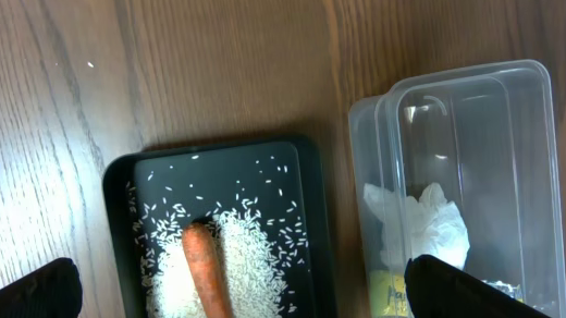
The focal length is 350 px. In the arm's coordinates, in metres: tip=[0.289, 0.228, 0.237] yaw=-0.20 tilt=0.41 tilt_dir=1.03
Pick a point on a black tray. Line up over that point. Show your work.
Black tray: pixel (224, 172)
Spot straight below the gripper: (202, 167)
Gap right in the picture ≈ 0.020 m
Gap up in the picture ≈ -0.005 m
Picture right, in the arm's axes = (cos(yaw), sin(yaw)) = (cos(-0.20), sin(-0.20)) = (0.980, -0.199)
Picture up, in the arm's axes = (-sin(yaw), cos(yaw)) = (0.199, 0.980)
Move = gap right · picture right + gap up · picture up = 0.020 · (0.980, -0.199) + (-0.005) · (0.199, 0.980) = (0.019, -0.009) m
New position = tip + move = (0.289, 0.228) + (0.019, -0.009) = (0.308, 0.219) m
Distance to move = √(0.019² + (-0.009)²) = 0.021 m
Lined up to begin with (within 0.02 m)? 0.021 ≥ 0.02, so no
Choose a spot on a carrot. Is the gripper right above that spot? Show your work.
Carrot: pixel (198, 243)
Spot straight below the gripper: (202, 167)
Gap right in the picture ≈ -0.005 m
Gap up in the picture ≈ -0.066 m
Picture right, in the arm's axes = (cos(yaw), sin(yaw)) = (cos(-0.20), sin(-0.20)) = (0.980, -0.199)
Picture up, in the arm's axes = (-sin(yaw), cos(yaw)) = (0.199, 0.980)
Move = gap right · picture right + gap up · picture up = -0.005 · (0.980, -0.199) + (-0.066) · (0.199, 0.980) = (-0.018, -0.064) m
New position = tip + move = (0.289, 0.228) + (-0.018, -0.064) = (0.271, 0.164) m
Distance to move = √((-0.018)² + (-0.064)²) = 0.066 m
Lined up (within 0.02 m)? 0.066 ≥ 0.02, so no
